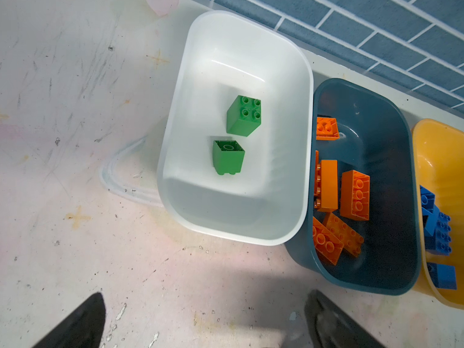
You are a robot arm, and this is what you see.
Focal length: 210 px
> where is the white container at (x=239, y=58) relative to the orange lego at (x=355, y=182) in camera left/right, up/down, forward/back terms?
17.4 centimetres left, 16.5 centimetres up and 0.9 centimetres back
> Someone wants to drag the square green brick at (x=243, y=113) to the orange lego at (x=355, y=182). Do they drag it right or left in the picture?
right
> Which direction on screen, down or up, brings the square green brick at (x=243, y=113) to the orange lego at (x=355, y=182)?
down
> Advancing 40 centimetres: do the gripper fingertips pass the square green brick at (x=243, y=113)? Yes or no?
yes
